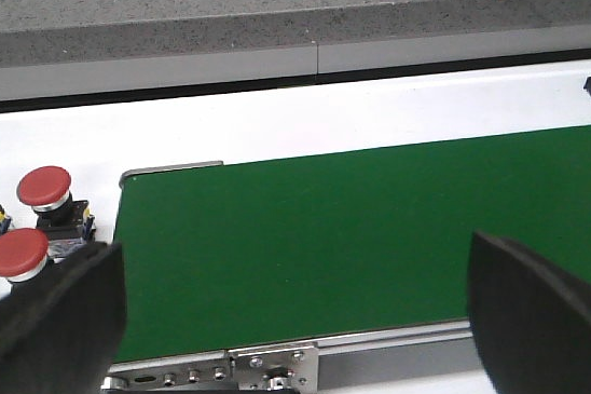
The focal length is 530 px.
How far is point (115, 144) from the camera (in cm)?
53.4
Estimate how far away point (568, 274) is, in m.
0.086
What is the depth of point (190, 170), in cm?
40.7
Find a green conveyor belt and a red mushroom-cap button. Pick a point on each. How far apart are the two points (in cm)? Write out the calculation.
Green conveyor belt: pixel (274, 250), depth ≈ 35.1 cm
Red mushroom-cap button: pixel (46, 185), depth ≈ 39.4 cm
Difference across the image ≈ 17.5 cm
Depth difference = 39.4 - 35.1 = 4.3 cm
Straight-line distance = sqrt(difference across the image^2 + depth difference^2) = sqrt(17.5^2 + 4.3^2) = 18.0 cm
